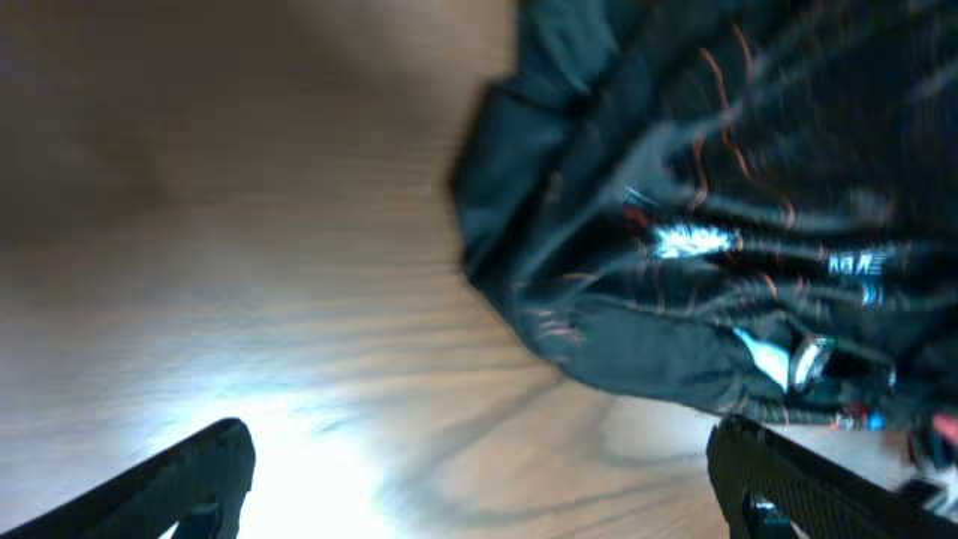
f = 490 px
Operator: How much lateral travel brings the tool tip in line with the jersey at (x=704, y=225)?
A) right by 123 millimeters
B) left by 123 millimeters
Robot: A
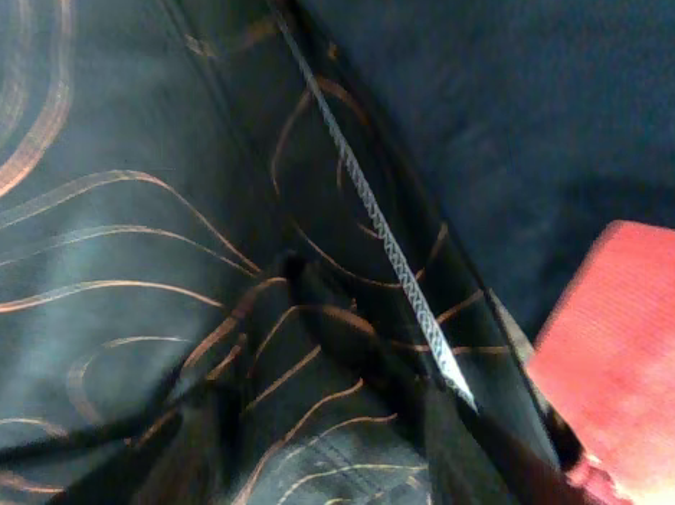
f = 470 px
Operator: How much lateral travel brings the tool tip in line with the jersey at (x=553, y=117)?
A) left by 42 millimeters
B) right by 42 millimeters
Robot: B
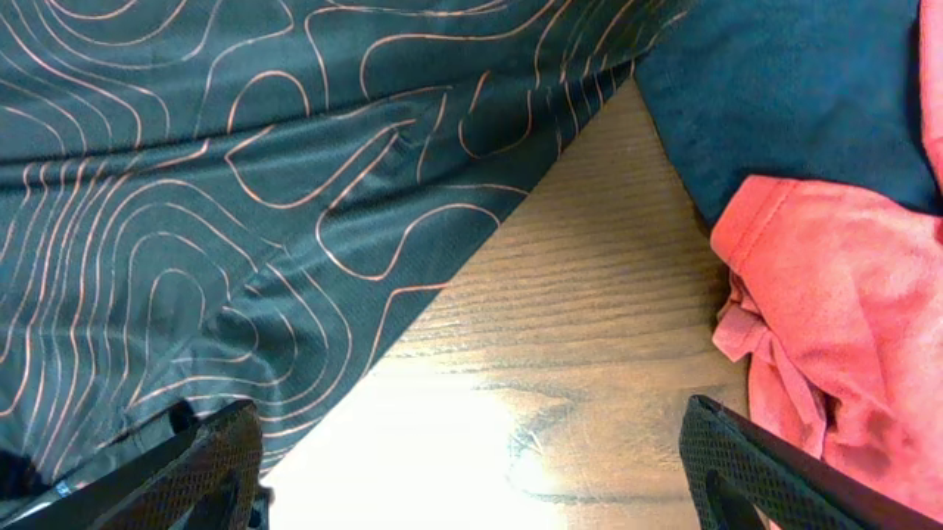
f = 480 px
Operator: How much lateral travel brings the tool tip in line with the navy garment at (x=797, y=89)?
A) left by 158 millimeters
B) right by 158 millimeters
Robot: B
